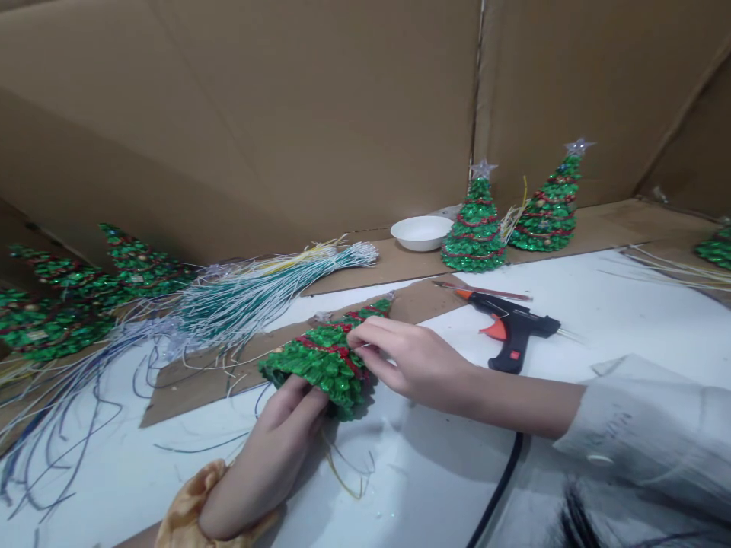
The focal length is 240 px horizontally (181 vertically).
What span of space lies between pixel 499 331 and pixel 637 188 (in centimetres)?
55.0

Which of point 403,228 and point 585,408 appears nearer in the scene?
point 585,408

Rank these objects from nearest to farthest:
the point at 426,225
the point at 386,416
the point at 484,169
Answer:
the point at 386,416
the point at 484,169
the point at 426,225

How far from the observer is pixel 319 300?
395mm

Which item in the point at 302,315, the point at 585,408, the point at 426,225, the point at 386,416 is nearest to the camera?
the point at 585,408

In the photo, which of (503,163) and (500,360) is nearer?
(500,360)

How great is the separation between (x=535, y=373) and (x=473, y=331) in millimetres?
76

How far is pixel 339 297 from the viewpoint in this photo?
0.390 m

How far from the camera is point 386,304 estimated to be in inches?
12.42

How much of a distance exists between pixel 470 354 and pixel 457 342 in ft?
0.069

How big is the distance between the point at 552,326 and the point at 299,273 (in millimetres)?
371

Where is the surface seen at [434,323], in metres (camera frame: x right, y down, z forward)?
(0.089, 0.084, 0.304)

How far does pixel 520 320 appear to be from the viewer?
0.841 ft

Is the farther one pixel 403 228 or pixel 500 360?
pixel 403 228

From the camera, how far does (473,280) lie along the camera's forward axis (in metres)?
0.357

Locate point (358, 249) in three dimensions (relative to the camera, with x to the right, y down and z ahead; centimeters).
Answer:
(-1.1, -5.9, 43.3)

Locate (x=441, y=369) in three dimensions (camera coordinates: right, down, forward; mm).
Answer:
(54, 90, 167)

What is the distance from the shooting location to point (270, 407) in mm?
194

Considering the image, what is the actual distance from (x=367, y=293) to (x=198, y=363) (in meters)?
0.252

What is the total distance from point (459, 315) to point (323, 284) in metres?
0.232

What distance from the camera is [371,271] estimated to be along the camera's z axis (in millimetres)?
427

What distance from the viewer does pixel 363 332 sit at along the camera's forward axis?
19.6cm

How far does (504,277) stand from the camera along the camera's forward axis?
0.351 m
